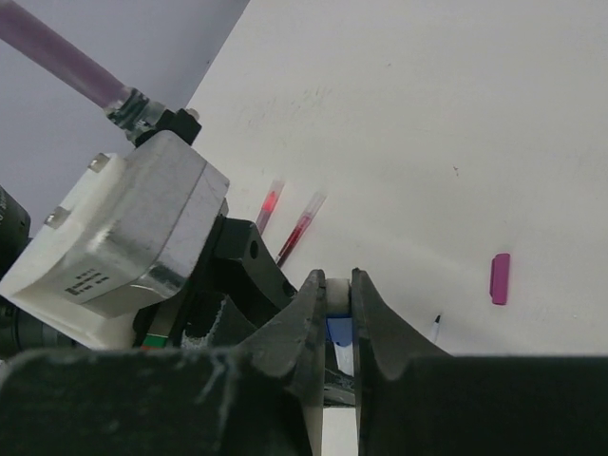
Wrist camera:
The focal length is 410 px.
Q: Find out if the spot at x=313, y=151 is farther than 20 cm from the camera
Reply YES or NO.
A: YES.
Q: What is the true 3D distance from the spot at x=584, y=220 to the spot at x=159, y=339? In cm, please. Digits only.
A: 31.9
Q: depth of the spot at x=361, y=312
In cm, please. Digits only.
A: 10.2
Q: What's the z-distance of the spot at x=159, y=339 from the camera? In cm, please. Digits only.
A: 14.1
